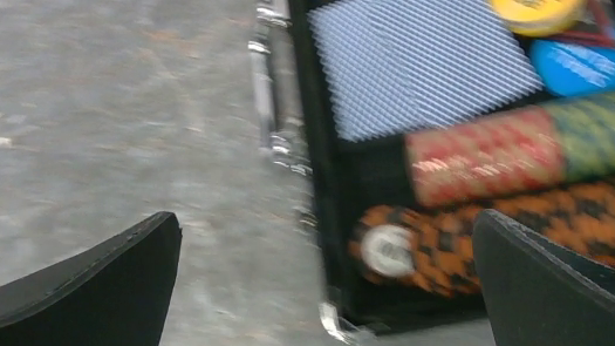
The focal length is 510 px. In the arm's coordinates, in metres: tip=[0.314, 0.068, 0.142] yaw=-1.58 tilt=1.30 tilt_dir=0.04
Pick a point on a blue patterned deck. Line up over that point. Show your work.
Blue patterned deck: pixel (423, 51)
Spot straight below the gripper: (366, 287)
Gap right in the image ≈ 0.037 m
Gap up in the image ≈ 0.126 m
Image right, in the arm's axes = (cos(yaw), sin(yaw)) = (cos(-1.58), sin(-1.58)) = (-0.009, -1.000)
Image up, in the arm's axes = (-sin(yaw), cos(yaw)) = (1.000, -0.009)
Move = gap right · image right + gap up · image up = 0.037 · (-0.009, -1.000) + 0.126 · (1.000, -0.009) = (0.126, -0.038) m
Goal = tip + move = (0.314, 0.068) + (0.126, -0.038) = (0.440, 0.030) m
Length of the move = √(0.126² + (-0.038)²) = 0.132 m
Already lined up (within 0.02 m)? 0.132 ≥ 0.02, so no
